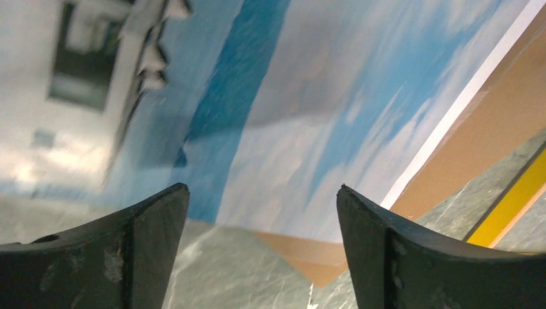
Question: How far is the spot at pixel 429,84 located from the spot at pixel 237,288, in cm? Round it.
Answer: 23cm

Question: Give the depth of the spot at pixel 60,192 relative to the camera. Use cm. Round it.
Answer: 15cm

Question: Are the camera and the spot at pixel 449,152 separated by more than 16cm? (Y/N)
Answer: Y

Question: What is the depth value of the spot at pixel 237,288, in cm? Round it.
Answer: 25cm

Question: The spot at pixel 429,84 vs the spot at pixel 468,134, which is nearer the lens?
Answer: the spot at pixel 429,84

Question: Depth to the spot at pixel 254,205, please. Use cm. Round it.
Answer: 20cm

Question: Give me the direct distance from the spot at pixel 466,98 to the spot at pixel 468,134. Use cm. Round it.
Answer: 4cm

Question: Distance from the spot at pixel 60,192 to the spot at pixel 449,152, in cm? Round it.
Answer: 29cm

